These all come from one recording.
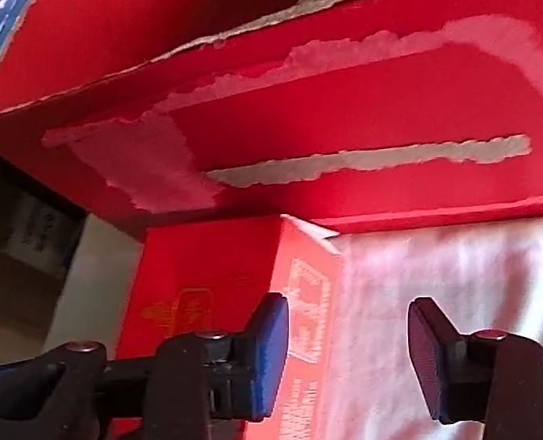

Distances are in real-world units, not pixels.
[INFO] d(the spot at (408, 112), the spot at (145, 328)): 150 millimetres.
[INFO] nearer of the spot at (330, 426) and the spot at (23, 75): The spot at (330, 426).
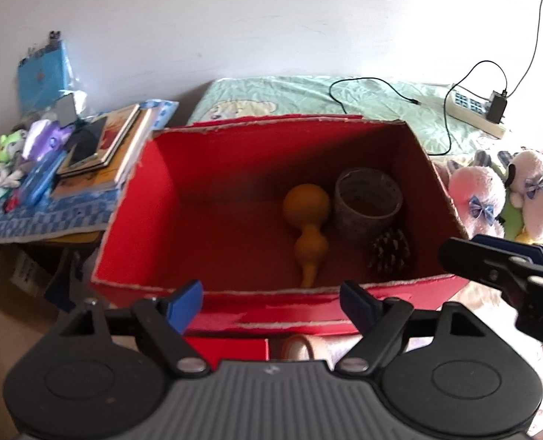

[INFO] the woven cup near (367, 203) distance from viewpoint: 361 millimetres.
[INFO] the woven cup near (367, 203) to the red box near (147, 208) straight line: 278 millimetres.
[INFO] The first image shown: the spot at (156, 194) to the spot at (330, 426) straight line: 122 millimetres.
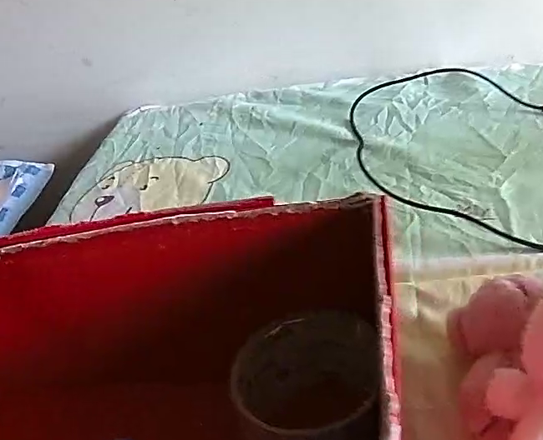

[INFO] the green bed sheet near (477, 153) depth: 528 millimetres.
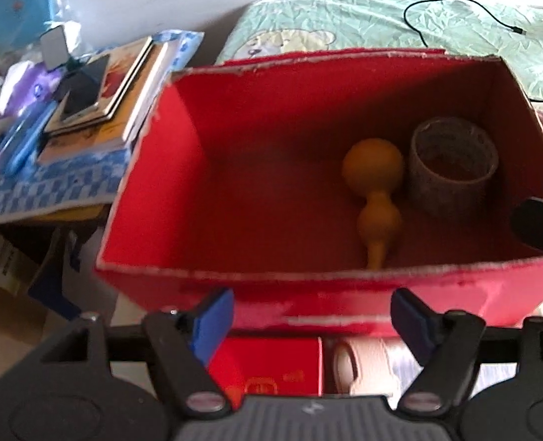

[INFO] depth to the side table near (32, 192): 478 millimetres.
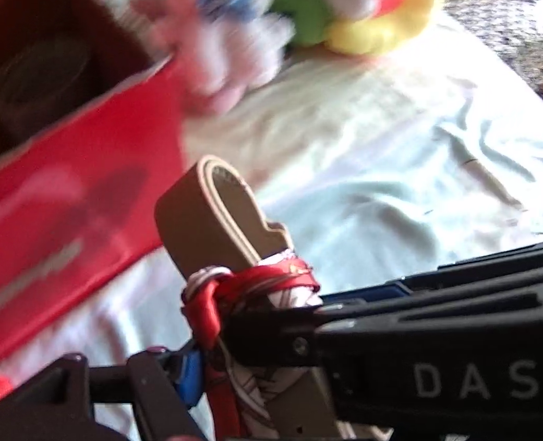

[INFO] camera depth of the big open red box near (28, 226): 136 millimetres.
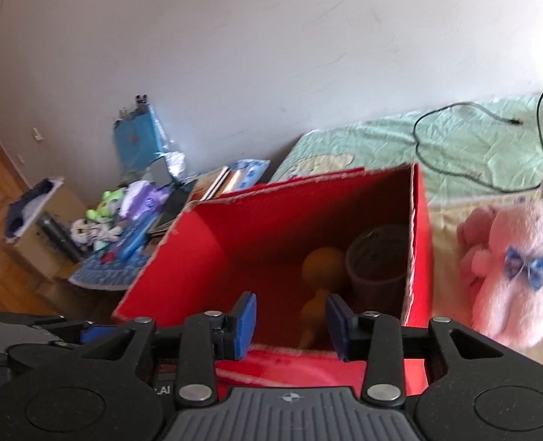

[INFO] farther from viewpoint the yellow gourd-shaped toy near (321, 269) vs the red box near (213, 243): The red box.
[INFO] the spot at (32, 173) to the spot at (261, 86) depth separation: 1036 millimetres.
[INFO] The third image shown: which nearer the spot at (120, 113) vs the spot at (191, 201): The spot at (191, 201).
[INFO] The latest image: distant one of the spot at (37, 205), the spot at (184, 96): The spot at (37, 205).
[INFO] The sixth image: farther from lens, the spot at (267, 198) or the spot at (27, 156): The spot at (27, 156).
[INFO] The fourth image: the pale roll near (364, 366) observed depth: 228 millimetres.
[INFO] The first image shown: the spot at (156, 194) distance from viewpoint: 254 millimetres.
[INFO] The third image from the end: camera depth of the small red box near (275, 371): 238 millimetres.
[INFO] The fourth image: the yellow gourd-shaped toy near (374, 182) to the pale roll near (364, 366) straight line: 155 millimetres.
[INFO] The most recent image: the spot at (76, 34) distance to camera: 825 millimetres.
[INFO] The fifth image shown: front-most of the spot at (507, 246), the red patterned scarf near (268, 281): The red patterned scarf near (268, 281).
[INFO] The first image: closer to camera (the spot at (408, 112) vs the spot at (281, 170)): The spot at (408, 112).
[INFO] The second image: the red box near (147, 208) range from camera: 273 millimetres.
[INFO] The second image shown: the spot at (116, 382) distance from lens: 49 millimetres.
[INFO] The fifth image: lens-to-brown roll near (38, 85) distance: 256 millimetres.
